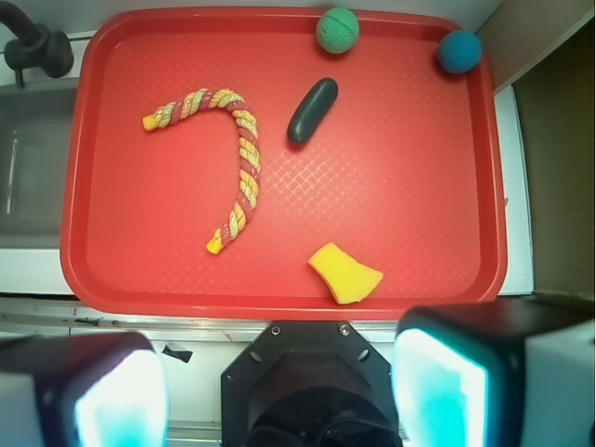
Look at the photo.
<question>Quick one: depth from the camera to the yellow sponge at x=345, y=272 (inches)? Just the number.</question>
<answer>10.0</answer>
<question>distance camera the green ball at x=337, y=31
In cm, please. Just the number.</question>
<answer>27.9</answer>
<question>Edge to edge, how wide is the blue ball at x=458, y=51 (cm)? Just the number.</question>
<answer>4.1</answer>
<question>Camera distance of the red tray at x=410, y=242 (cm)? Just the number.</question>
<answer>28.7</answer>
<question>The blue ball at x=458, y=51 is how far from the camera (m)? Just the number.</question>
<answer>0.281</answer>
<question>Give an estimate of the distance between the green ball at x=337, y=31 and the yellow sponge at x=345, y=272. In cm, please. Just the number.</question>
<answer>22.2</answer>
